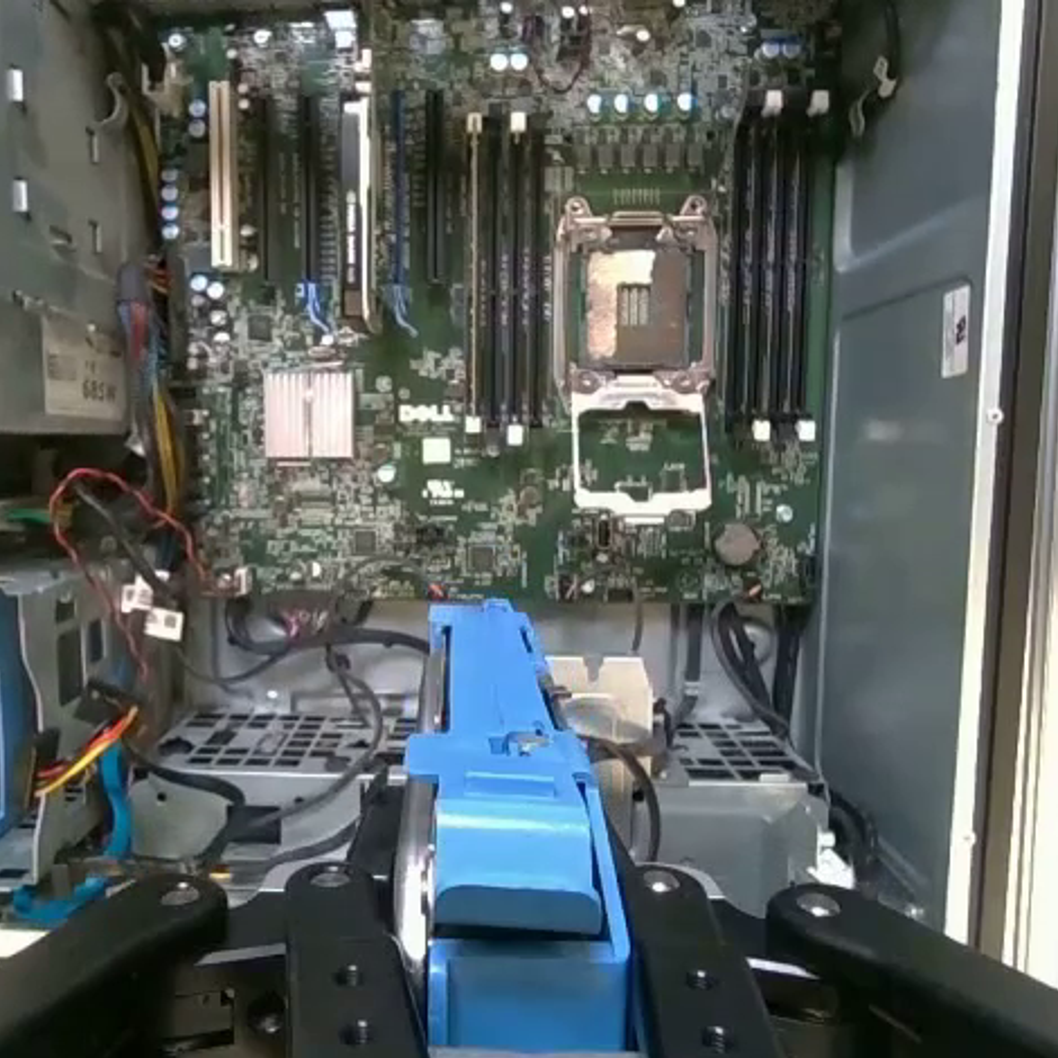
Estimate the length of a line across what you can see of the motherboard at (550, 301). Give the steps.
Physical size ≈ 32.3 cm
Opposite edges: (169, 301), (827, 301)
Size in pixels = 827 − 169 = 658 px
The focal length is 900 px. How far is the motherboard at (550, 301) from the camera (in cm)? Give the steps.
Depth = focal length × physical size / size in pixels = 900 × 32.3 / 658 = 44.2 cm
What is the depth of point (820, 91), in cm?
40.5
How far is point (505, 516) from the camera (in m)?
0.453
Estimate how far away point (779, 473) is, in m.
0.444
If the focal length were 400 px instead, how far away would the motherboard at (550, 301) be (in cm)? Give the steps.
Depth = focal length × physical size / size in pixels = 400 × 32.3 / 658 = 19.6 cm
